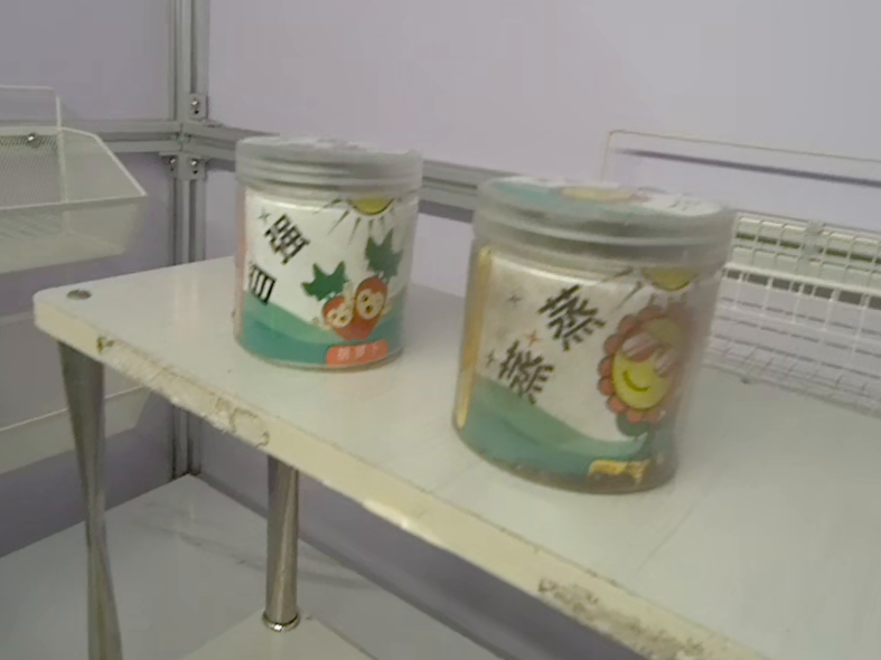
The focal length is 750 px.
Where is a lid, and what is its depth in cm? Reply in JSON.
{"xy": [279, 160], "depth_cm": 30.7}
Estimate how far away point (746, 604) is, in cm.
20.1
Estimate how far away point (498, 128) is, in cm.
62.0
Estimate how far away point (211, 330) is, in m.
0.369
